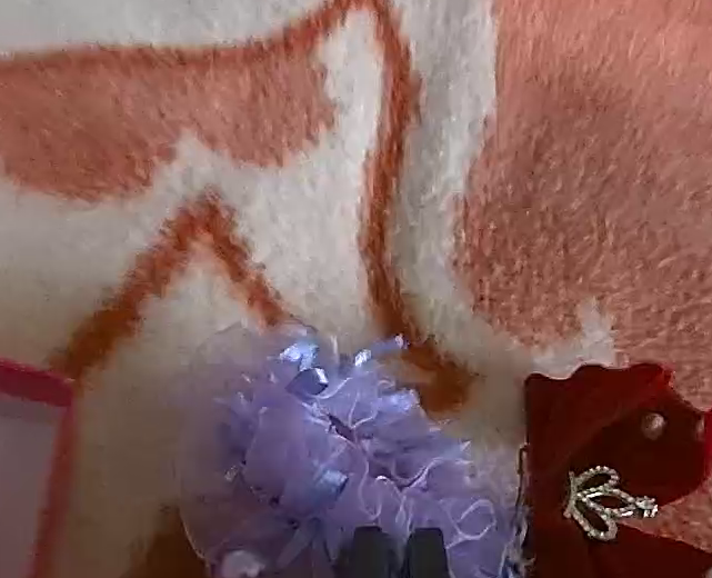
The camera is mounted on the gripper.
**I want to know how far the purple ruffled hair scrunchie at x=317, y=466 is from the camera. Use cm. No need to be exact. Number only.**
13

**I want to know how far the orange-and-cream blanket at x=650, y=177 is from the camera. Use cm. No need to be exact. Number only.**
28

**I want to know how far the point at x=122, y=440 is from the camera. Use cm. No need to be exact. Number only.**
17

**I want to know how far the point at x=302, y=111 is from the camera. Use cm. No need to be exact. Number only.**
25

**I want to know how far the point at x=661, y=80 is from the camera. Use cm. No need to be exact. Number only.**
31

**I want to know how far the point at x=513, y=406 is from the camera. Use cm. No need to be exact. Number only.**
22

